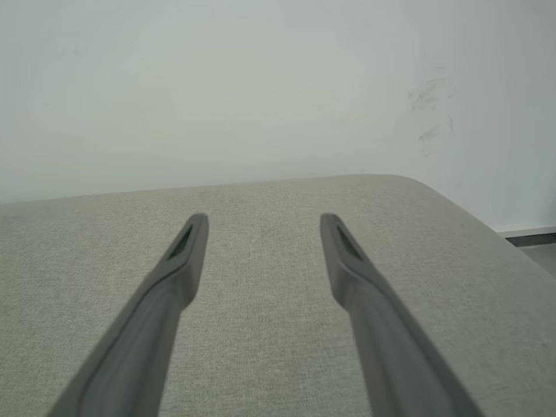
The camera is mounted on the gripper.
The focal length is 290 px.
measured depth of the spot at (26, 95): 55.7 cm
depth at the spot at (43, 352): 21.7 cm
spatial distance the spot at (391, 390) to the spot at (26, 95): 79.9 cm
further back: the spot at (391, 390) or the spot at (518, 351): the spot at (518, 351)
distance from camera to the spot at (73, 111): 58.1 cm
